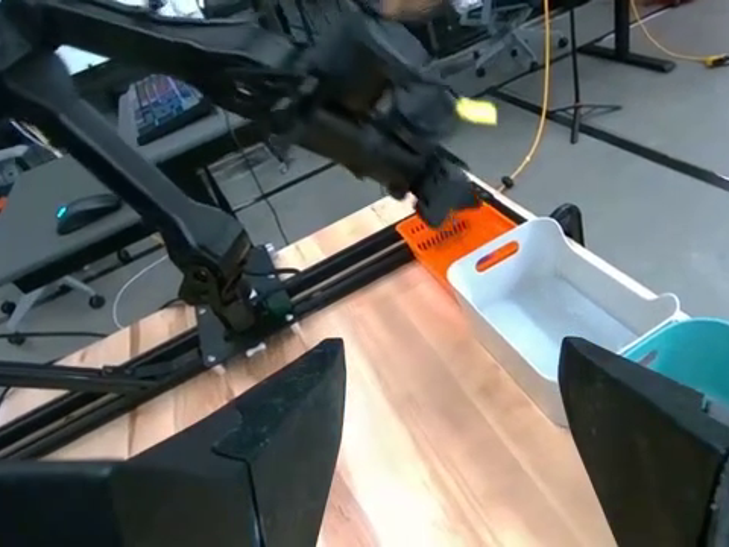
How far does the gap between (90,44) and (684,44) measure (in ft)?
11.273

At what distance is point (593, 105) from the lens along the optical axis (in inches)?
101.70

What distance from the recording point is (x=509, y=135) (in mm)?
2624

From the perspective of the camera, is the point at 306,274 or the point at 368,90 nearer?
the point at 368,90

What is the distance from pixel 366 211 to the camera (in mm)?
803

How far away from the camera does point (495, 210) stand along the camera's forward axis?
607 mm

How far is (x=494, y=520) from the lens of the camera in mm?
386

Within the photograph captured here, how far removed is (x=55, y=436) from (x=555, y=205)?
1.917 metres

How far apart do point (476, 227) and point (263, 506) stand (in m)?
0.626

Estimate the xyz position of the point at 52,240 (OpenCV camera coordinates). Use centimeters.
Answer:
(-57.4, -6.0, 96.4)

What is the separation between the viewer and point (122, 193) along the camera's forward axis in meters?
0.535

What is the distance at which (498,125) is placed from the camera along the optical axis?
2.756m

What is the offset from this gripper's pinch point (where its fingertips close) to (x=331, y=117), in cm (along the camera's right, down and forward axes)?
(-4.8, -14.9, 31.0)

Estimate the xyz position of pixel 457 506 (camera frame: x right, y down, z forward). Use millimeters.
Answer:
(79, 196, 405)

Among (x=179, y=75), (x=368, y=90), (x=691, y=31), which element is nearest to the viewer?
(x=368, y=90)

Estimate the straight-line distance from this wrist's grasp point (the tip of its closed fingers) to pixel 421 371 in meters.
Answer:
0.430

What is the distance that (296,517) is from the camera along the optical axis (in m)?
0.075

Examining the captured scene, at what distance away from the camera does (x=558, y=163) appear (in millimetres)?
2280

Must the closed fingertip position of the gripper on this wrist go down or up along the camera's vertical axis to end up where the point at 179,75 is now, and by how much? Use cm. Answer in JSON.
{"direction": "up", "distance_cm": 18.8}

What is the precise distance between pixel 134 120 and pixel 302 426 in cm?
112.2

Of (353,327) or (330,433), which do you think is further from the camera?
(353,327)

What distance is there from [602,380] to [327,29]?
38.7 centimetres

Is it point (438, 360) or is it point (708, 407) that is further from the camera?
point (438, 360)

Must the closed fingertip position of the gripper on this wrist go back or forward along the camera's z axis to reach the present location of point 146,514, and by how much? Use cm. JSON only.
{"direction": "back", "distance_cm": 6.7}

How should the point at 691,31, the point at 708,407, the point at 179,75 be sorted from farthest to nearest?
the point at 691,31 > the point at 179,75 > the point at 708,407

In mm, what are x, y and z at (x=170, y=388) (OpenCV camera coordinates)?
(-240, 144, 640)

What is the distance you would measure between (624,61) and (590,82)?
0.315 meters
